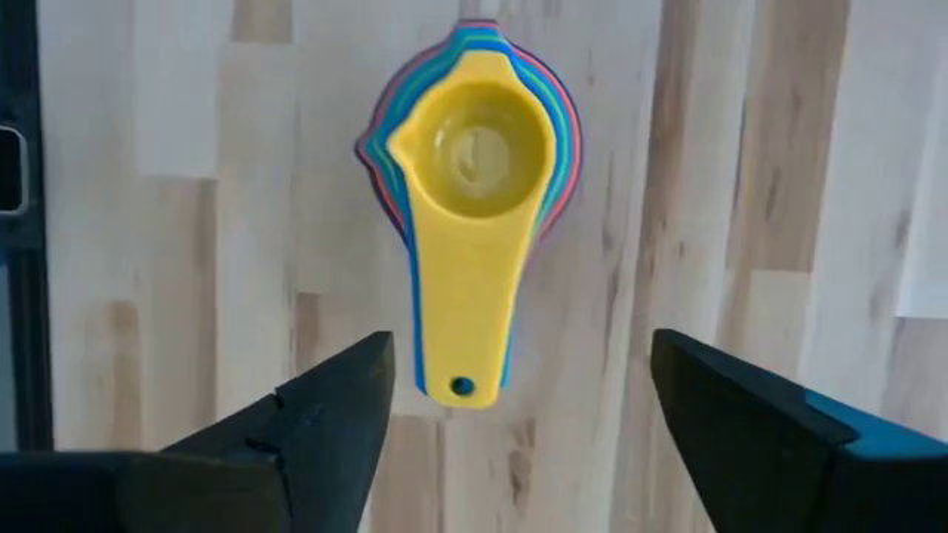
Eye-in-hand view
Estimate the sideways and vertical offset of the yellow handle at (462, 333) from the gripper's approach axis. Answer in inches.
Move the gripper 0.7 in left and 1.3 in down.
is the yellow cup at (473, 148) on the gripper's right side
no
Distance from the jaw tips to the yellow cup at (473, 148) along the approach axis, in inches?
Estimated 3.5 in.
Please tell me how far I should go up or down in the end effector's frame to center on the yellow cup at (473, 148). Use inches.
Estimate: 1.4 in up.
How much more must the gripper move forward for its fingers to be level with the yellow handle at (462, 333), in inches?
2.7 in ahead.
